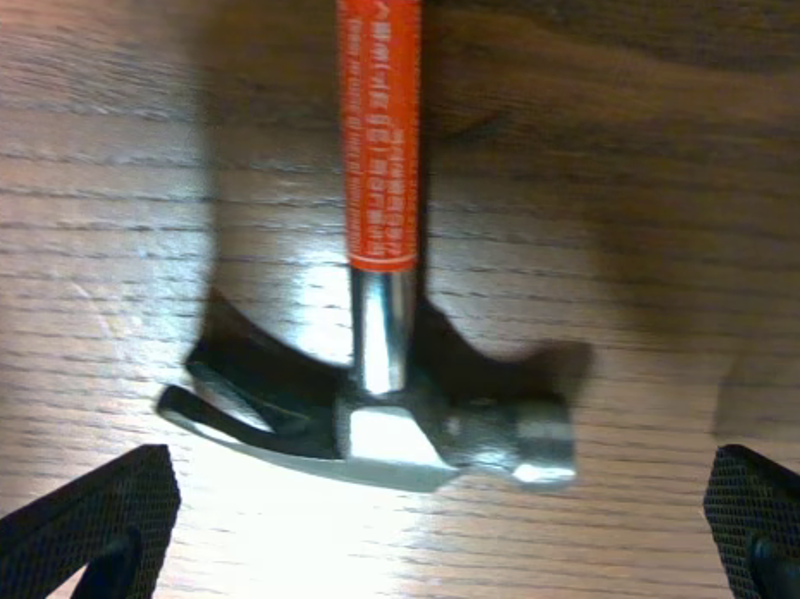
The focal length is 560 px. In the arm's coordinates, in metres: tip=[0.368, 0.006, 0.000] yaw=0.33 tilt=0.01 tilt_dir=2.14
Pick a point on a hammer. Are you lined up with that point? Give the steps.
Hammer: at (382, 424)
Spot straight below the gripper: (435, 491)
Offset right in the picture ≈ -0.009 m
Offset up in the picture ≈ 0.015 m
Picture right, in the arm's axes = (cos(yaw), sin(yaw)) = (cos(0.33), sin(0.33)) = (0.946, 0.324)
Picture up, in the arm's axes = (-sin(yaw), cos(yaw)) = (-0.324, 0.946)
Move = offset right * picture right + offset up * picture up = -0.009 * (0.946, 0.324) + 0.015 * (-0.324, 0.946) = (-0.013, 0.011) m
New position = tip + move = (0.368, 0.006) + (-0.013, 0.011) = (0.355, 0.017) m
Distance to move = sqrt((-0.013)^2 + 0.011^2) = 0.017 m
Lined up (within 0.02 m)? 0.017 < 0.02, so yes
